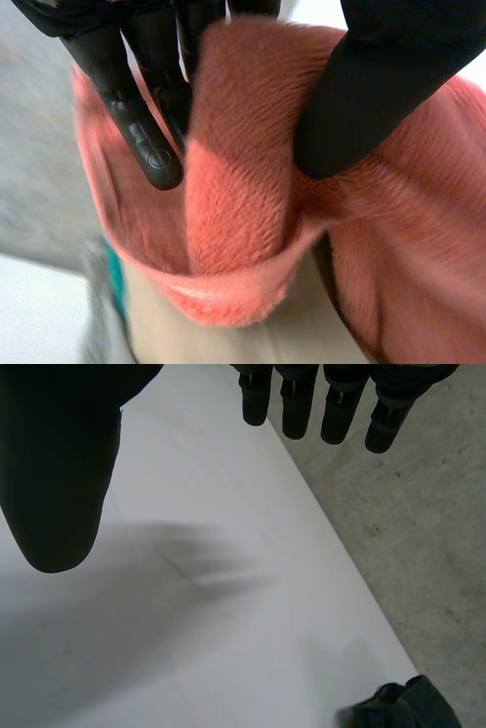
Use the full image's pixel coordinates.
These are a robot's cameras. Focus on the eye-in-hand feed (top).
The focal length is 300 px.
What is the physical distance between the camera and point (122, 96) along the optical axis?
0.425 ft

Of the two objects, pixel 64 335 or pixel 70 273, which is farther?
pixel 70 273

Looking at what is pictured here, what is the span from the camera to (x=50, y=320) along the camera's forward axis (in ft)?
1.511

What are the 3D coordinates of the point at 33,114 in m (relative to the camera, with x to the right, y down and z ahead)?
(-0.354, -0.119, 0.498)

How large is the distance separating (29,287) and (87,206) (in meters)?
0.158

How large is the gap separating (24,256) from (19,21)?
1.305ft

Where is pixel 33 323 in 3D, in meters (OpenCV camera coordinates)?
(-0.318, 0.209, 0.447)

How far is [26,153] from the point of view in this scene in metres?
0.505

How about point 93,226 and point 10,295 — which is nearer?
point 10,295

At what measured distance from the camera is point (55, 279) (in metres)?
0.524

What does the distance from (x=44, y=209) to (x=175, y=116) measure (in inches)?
20.39

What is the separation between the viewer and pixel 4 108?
483mm

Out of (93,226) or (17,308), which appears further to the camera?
(93,226)

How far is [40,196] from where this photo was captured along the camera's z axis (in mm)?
526

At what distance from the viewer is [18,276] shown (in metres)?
0.494

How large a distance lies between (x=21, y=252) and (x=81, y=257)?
0.321ft

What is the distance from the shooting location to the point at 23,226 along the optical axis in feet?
1.728
